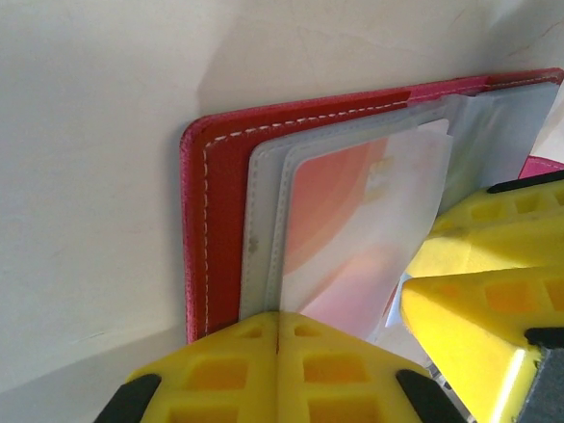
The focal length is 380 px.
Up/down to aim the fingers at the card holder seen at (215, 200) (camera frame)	Up.
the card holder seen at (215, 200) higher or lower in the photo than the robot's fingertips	Higher.
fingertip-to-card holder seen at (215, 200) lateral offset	Left by 11 millimeters.
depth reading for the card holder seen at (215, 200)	66 millimeters.
